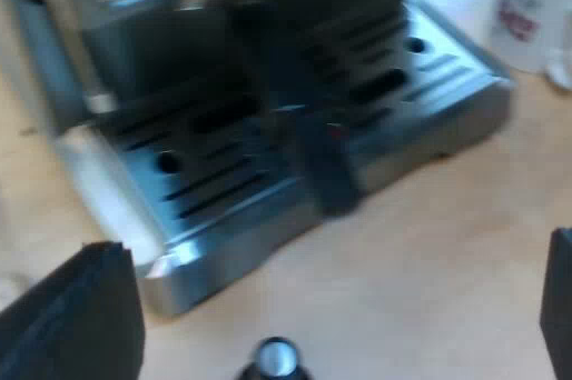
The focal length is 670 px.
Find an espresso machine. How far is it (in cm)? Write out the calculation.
Pixel: (204, 20)
Edge pixels: (12, 82), (511, 82)
Span in the image = 511 - 12 = 499 px
Actual span: about 36.2 cm
Depth = focal length * actual span / span in the image = 670 * 36.2 / 499 = 48.6 cm
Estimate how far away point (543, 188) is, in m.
0.52
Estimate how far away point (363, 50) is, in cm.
52.2
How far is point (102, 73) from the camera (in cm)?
41.9
